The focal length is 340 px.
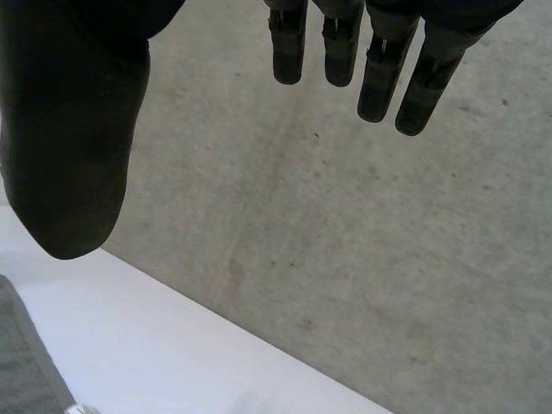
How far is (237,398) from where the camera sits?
49.1 centimetres

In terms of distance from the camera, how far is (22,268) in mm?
598

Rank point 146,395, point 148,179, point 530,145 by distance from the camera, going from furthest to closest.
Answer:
point 148,179 > point 530,145 > point 146,395

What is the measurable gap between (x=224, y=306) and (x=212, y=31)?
1.950ft

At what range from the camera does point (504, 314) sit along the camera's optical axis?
1.916 ft

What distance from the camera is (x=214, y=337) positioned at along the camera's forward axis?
0.627 metres

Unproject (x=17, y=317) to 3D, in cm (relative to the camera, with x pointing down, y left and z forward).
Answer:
(15.5, 36.3, 47.4)

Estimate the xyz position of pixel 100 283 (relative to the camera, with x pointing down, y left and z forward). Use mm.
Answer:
(147, 337, 650)

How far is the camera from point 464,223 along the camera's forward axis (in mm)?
604

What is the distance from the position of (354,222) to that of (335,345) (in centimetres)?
24.0

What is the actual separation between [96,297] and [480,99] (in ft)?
2.510

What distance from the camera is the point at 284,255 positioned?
27.08 inches

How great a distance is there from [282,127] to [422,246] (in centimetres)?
35.2

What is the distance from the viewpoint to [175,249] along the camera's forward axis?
752mm

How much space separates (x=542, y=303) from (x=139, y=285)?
74.2 cm

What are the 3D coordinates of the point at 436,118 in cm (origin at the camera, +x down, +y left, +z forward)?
(-16.1, -29.1, 61.7)

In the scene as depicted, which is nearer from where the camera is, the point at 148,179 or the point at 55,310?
the point at 55,310

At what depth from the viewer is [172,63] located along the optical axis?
2.508ft

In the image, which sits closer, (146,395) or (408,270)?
(146,395)

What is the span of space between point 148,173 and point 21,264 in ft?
0.979

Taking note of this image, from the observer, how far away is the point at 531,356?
57.3cm

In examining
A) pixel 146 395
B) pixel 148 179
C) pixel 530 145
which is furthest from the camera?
pixel 148 179

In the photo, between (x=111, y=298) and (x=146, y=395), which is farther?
(x=111, y=298)
